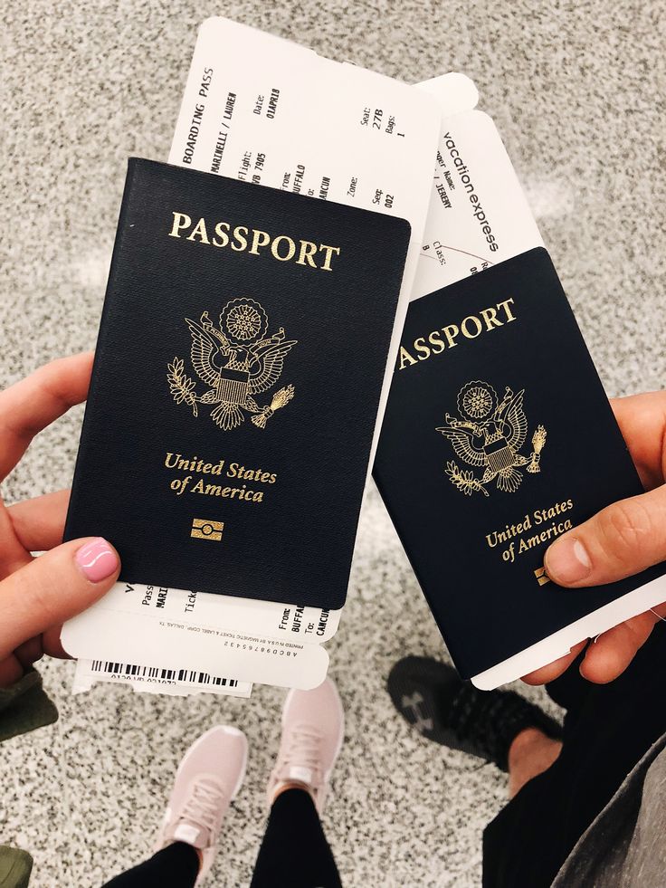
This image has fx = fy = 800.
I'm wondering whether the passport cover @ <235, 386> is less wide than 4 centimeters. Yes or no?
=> No.
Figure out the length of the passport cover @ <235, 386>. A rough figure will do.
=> 13 centimeters.
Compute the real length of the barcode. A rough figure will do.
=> 5 centimeters.
